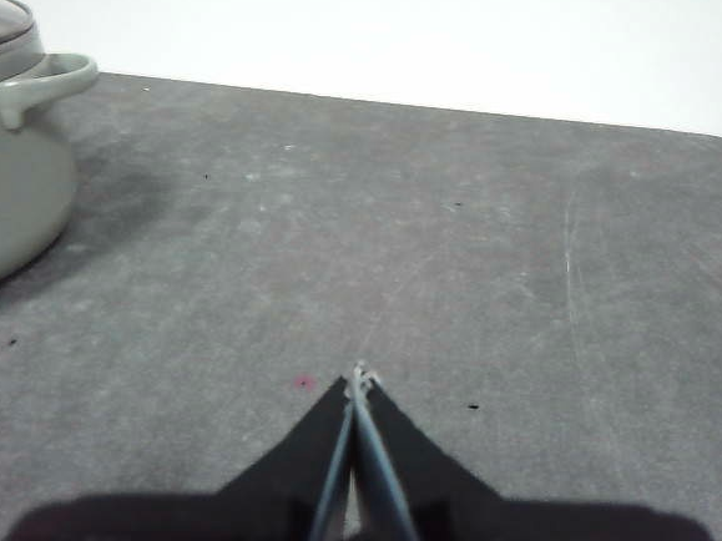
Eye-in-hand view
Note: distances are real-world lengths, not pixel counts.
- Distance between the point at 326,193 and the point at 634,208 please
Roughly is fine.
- Around 0.28m
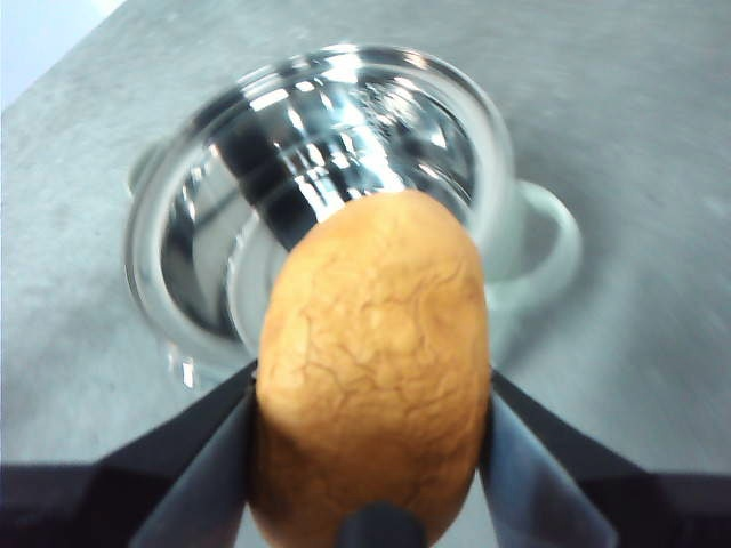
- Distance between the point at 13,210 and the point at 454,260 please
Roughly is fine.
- Around 0.67m
